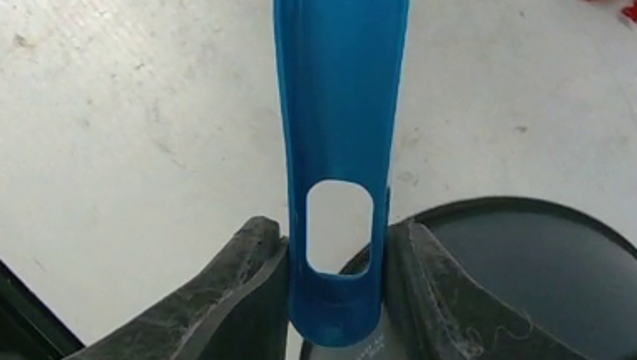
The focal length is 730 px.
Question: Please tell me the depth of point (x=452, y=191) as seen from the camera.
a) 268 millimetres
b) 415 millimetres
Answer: b) 415 millimetres

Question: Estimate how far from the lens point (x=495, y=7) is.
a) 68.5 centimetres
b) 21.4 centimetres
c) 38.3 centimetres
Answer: c) 38.3 centimetres

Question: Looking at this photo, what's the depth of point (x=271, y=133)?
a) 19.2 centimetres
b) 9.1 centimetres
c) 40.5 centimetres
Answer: c) 40.5 centimetres

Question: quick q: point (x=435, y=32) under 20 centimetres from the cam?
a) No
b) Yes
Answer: a) No

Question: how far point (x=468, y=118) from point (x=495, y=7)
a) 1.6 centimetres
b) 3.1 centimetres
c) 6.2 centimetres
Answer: c) 6.2 centimetres

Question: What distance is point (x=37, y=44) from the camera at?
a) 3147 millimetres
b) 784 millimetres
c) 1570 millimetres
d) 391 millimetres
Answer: d) 391 millimetres

